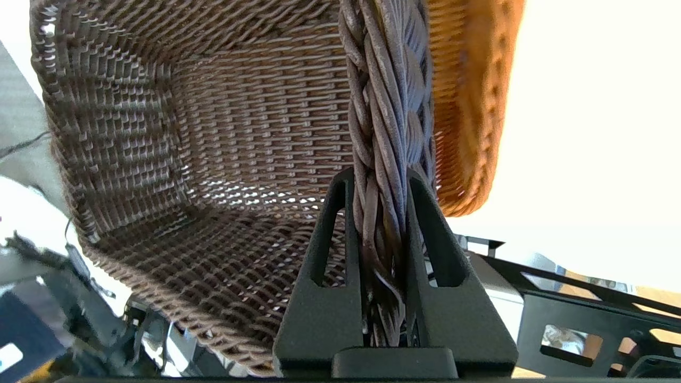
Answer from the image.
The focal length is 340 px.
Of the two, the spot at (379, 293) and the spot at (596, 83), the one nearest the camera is the spot at (379, 293).
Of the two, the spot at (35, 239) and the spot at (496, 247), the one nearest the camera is the spot at (496, 247).
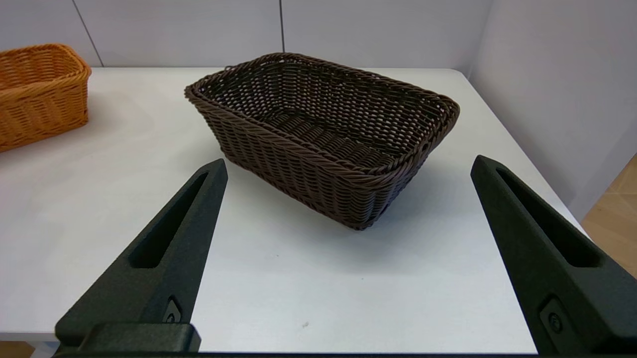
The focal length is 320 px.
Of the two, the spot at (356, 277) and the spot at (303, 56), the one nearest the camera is the spot at (356, 277).
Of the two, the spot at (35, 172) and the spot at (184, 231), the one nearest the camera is the spot at (184, 231).
